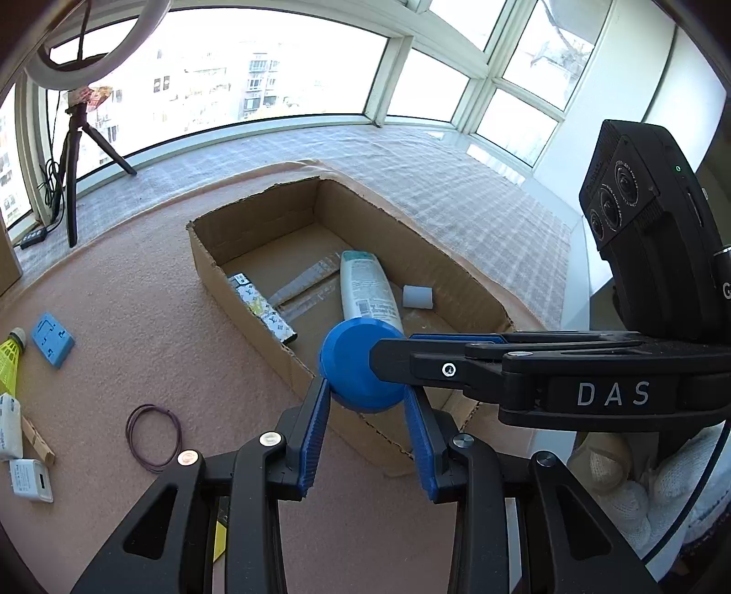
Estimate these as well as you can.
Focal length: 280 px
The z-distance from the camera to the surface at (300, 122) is 57 centimetres.
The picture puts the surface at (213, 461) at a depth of 7 centimetres.
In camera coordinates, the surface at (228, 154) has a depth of 42 centimetres.
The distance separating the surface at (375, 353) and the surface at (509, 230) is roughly 53 centimetres.
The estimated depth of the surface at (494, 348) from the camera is 8 centimetres.
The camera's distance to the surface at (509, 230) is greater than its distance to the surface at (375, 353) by 40 centimetres.
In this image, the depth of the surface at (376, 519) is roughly 16 centimetres.
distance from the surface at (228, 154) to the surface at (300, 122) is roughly 25 centimetres
